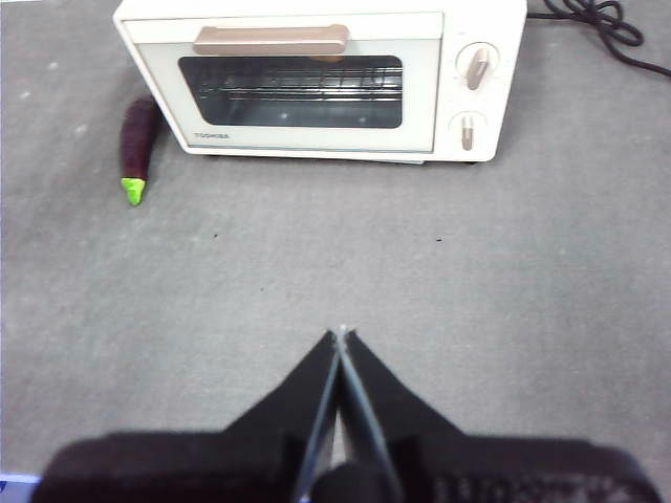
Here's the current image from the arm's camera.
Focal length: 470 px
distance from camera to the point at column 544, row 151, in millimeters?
Close to 555 mm.

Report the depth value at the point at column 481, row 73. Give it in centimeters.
About 41.1 cm from the camera.

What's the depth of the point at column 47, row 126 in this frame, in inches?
Looks like 26.0 in.

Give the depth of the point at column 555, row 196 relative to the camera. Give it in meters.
The camera is 0.519 m from the point at column 555, row 196.

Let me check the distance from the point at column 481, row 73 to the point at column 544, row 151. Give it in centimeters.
roughly 18.9 cm

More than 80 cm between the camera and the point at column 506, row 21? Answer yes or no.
no

